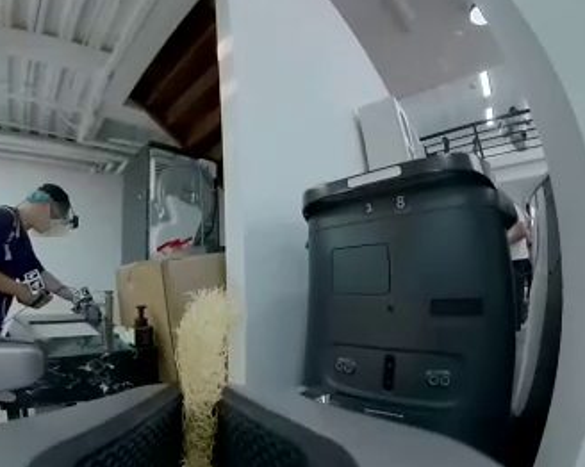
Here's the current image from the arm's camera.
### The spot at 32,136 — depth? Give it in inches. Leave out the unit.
85.8

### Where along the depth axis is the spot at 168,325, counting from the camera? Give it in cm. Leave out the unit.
78.0

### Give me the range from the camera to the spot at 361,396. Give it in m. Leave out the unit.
0.676

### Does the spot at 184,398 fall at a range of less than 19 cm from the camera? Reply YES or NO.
YES

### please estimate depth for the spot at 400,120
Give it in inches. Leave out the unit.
74.7

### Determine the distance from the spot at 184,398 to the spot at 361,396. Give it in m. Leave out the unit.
0.734

